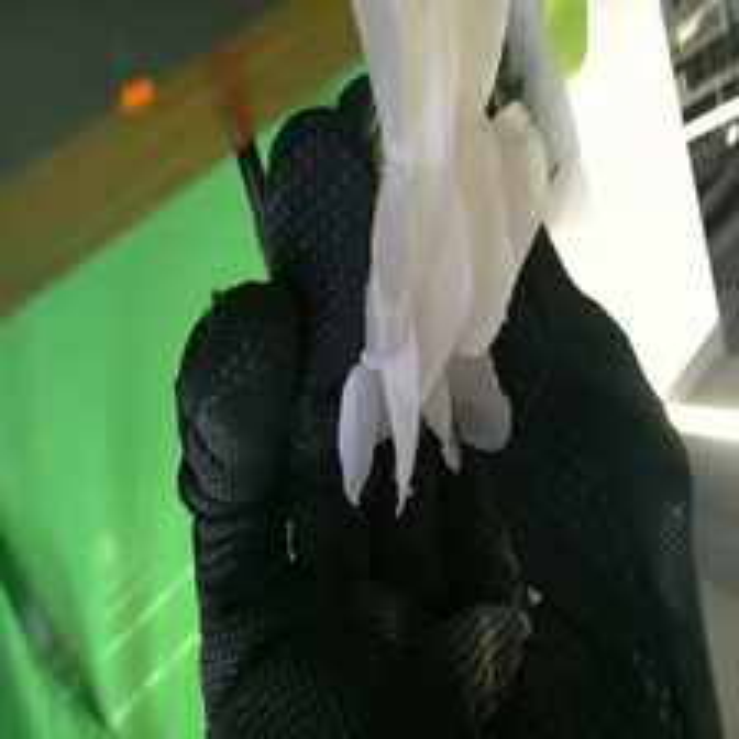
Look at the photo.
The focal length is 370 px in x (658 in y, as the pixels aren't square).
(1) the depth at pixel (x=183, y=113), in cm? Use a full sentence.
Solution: Relative to the camera, pixel (x=183, y=113) sits at a depth of 25.5 centimeters.
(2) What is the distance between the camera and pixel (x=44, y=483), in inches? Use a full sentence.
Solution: From where the picture was taken, pixel (x=44, y=483) is about 39.5 inches away.
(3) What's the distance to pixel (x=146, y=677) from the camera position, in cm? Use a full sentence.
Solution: From where the picture was taken, pixel (x=146, y=677) is about 104.4 centimeters away.
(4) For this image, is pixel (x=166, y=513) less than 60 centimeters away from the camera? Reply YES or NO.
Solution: NO
